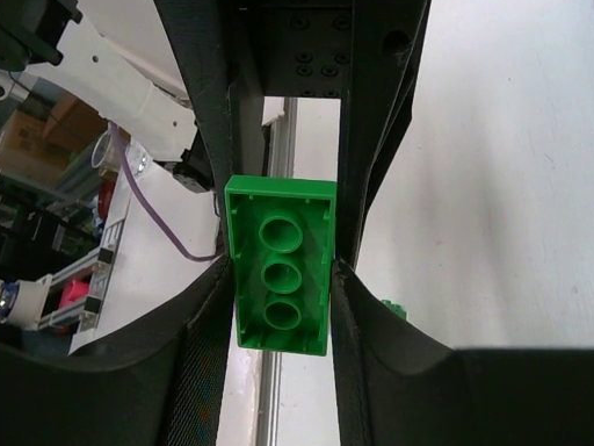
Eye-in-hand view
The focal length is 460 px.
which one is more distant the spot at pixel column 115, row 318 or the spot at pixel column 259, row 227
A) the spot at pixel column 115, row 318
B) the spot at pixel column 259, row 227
A)
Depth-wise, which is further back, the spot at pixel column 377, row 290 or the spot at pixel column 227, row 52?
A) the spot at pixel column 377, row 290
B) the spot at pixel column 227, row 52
A)
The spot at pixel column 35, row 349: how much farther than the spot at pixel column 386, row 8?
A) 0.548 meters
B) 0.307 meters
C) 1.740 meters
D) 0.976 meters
D)
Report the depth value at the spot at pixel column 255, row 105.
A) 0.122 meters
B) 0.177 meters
B)
